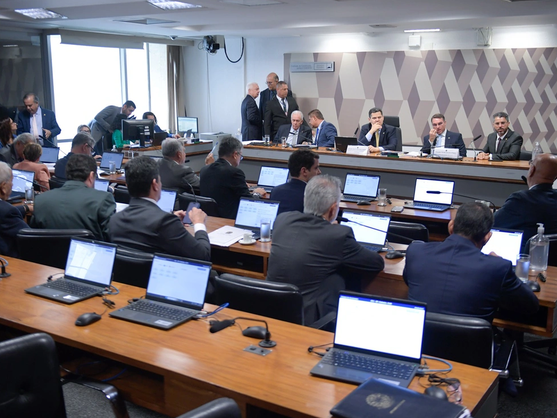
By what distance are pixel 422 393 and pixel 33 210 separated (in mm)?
3029

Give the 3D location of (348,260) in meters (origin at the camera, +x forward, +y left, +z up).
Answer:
(2.89, -0.36, -0.26)

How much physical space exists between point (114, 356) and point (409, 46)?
8.15m

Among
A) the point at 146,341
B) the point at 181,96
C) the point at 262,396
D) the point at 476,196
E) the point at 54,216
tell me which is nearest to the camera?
the point at 262,396

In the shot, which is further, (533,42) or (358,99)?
(358,99)

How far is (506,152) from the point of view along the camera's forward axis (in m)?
6.79

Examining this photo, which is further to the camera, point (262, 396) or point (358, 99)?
point (358, 99)

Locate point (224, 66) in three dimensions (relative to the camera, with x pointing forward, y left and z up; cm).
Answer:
(1138, 108, 286)

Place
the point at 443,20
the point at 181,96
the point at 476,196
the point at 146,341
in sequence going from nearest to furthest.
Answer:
the point at 146,341 → the point at 476,196 → the point at 443,20 → the point at 181,96

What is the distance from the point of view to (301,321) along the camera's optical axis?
8.47 feet

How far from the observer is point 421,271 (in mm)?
2519

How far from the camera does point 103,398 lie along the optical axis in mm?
3054

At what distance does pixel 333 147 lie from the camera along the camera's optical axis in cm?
764

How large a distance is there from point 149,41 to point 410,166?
6384mm

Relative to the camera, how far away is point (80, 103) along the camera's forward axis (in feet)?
35.2

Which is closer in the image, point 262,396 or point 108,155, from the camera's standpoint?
point 262,396

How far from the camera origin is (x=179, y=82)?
1179 cm

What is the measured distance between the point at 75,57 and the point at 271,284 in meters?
9.21

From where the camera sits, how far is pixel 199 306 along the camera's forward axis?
2525 millimetres

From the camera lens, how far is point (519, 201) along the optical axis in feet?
12.0

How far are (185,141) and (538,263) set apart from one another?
266 inches

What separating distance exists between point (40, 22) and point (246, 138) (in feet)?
12.2

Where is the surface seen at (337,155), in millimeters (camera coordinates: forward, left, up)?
(7111, -749, 672)
